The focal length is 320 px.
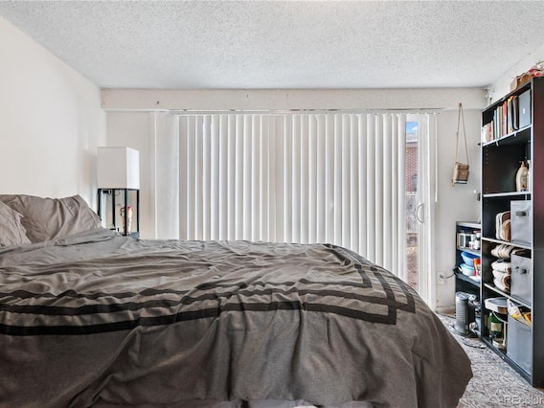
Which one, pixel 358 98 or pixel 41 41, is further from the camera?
pixel 358 98

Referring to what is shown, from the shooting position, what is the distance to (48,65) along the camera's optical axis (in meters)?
2.55

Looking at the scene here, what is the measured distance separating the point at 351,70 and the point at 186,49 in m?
1.50

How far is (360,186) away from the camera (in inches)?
139

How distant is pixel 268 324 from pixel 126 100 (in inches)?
129

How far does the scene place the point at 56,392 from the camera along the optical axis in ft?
3.08

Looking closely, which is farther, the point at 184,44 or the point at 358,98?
the point at 358,98

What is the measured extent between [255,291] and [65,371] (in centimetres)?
63

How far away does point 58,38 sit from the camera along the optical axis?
7.75ft

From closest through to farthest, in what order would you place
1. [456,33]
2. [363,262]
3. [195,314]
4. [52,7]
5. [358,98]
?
[195,314]
[363,262]
[52,7]
[456,33]
[358,98]

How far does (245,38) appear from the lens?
238 cm

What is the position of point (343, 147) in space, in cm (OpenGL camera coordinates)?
(79, 62, -355)

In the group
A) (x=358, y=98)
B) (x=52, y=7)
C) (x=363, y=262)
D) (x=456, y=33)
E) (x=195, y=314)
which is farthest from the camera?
(x=358, y=98)

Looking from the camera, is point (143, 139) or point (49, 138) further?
point (143, 139)

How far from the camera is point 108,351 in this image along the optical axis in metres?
0.96

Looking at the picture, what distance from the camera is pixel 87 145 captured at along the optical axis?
3146mm

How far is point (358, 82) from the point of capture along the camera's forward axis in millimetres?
3275

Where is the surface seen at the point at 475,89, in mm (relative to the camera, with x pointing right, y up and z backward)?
(2149, 1211, -3441)

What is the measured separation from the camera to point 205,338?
0.96 m

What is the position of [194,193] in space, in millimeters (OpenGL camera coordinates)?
(-877, 114, -3557)

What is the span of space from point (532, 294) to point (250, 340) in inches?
80.6

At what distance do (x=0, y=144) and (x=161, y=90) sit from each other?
5.63 ft

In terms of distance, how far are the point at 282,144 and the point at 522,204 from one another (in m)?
2.19
